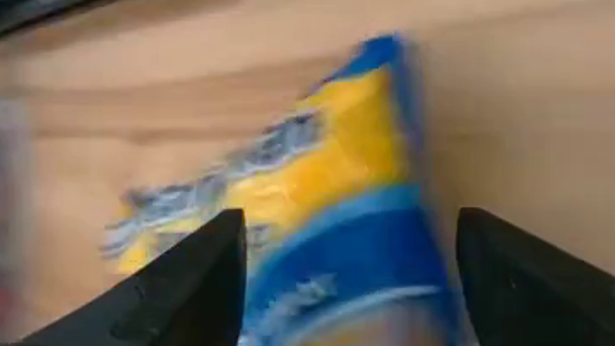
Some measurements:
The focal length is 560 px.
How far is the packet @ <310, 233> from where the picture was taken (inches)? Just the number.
4.7
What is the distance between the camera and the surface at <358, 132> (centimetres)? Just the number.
11.9
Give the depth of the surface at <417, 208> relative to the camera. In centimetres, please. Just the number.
11.6
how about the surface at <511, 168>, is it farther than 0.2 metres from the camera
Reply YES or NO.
NO.
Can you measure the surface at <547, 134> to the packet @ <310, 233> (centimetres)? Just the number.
5.7
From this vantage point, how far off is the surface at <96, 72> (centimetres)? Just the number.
27.6
